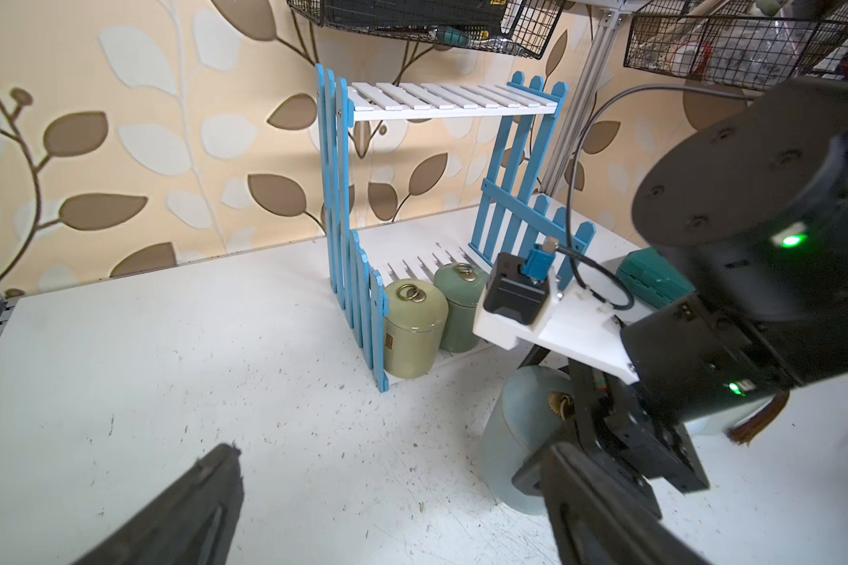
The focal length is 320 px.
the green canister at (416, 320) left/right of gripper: Right.
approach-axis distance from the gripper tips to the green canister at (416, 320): 21.9 cm.
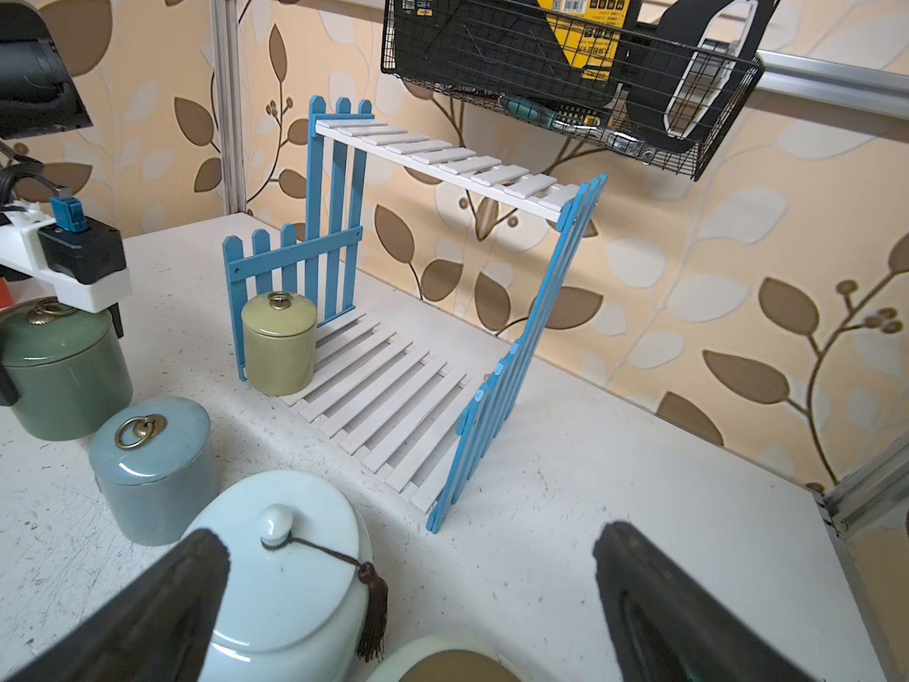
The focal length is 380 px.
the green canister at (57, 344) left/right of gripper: Left.
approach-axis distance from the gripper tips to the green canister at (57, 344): 18.2 cm.
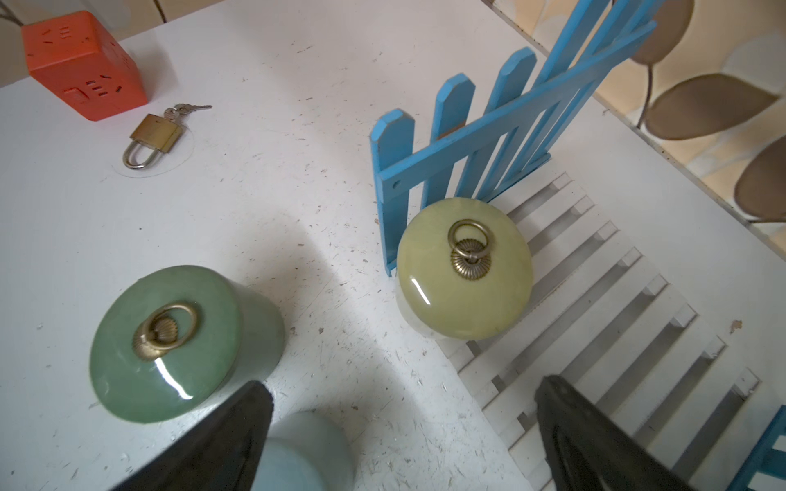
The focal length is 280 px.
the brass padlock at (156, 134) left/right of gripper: Left.
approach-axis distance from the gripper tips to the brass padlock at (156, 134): 23.6 cm.
